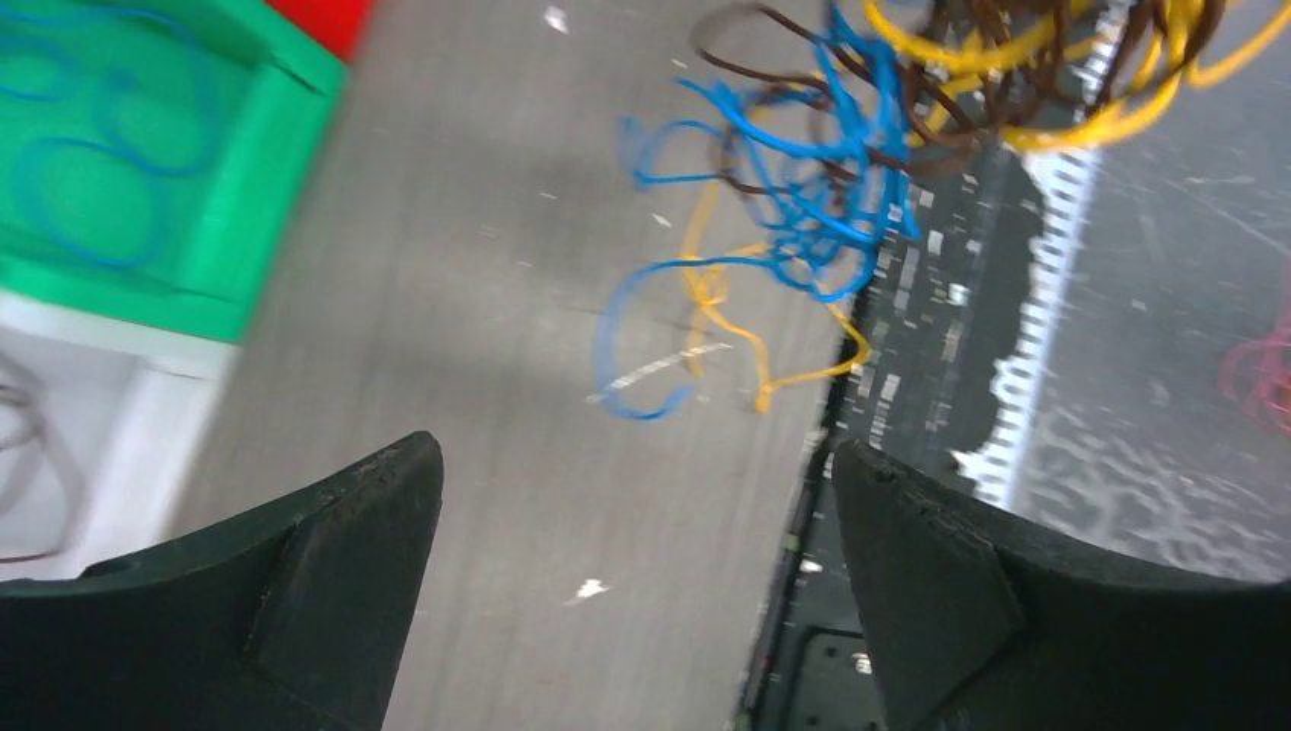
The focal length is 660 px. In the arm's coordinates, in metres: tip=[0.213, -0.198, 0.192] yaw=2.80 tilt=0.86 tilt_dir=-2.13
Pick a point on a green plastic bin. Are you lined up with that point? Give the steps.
Green plastic bin: pixel (191, 293)
Going straight down, the gripper lands at: (551, 393)
Gap right in the image: about -0.138 m
Gap up in the image: about 0.043 m
Image right, in the arm's axes = (cos(yaw), sin(yaw)) = (cos(2.80), sin(2.80)) = (-0.942, 0.335)
Image up, in the arm's axes = (-sin(yaw), cos(yaw)) = (-0.335, -0.942)
Move = gap right * image right + gap up * image up = -0.138 * (-0.942, 0.335) + 0.043 * (-0.335, -0.942) = (0.116, -0.087) m
New position = tip + move = (0.213, -0.198) + (0.116, -0.087) = (0.329, -0.285) m
Distance to move = sqrt(0.116^2 + (-0.087)^2) = 0.145 m
Lined up (within 0.02 m)? 0.145 >= 0.02, so no
